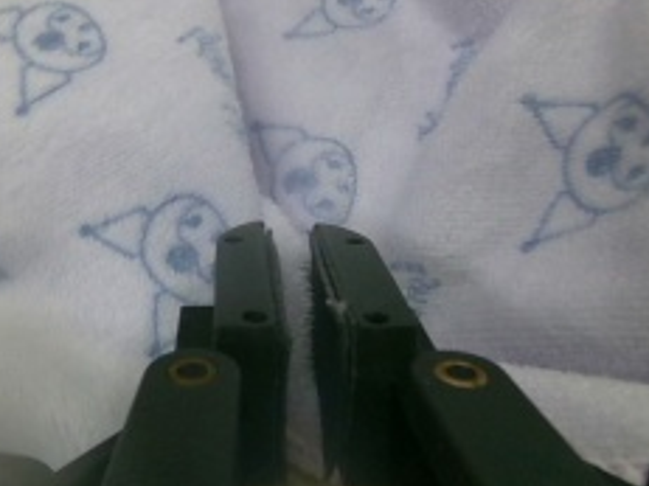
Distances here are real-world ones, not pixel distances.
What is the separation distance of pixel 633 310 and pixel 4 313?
10.2cm

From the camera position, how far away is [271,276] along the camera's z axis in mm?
85

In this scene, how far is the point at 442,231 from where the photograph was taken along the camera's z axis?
0.110 m

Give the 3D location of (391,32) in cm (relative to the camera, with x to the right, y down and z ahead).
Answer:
(1.5, -4.7, 14.0)

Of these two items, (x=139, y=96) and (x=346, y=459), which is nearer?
(x=346, y=459)

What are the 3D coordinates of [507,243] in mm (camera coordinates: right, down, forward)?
(29, 0, 105)

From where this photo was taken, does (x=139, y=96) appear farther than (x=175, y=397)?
Yes

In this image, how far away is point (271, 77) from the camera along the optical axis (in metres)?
0.142

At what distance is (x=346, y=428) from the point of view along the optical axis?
0.252 feet

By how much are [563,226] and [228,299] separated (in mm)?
57

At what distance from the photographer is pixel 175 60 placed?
0.124 m

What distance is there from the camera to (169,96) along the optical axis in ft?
0.390

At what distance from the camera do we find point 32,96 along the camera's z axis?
11.8 cm

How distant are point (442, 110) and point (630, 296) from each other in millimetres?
51

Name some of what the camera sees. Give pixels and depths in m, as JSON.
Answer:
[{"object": "cloth", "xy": [63, 184], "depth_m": 0.109}]

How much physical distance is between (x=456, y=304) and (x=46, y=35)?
101 millimetres

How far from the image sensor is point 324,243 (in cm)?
9.6

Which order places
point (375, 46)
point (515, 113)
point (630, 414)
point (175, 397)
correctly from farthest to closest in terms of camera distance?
point (375, 46)
point (515, 113)
point (630, 414)
point (175, 397)
